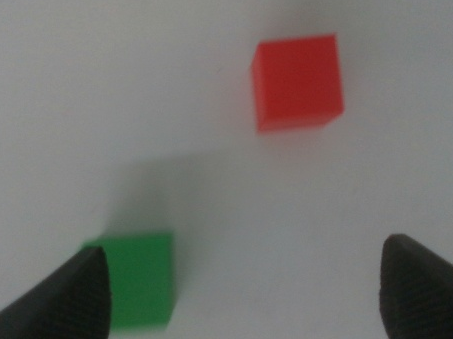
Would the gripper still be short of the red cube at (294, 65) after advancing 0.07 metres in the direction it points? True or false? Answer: true
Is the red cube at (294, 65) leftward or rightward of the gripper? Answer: right
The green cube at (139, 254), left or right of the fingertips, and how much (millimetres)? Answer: 61 to the left
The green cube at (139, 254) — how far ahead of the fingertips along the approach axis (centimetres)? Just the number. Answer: 12.7
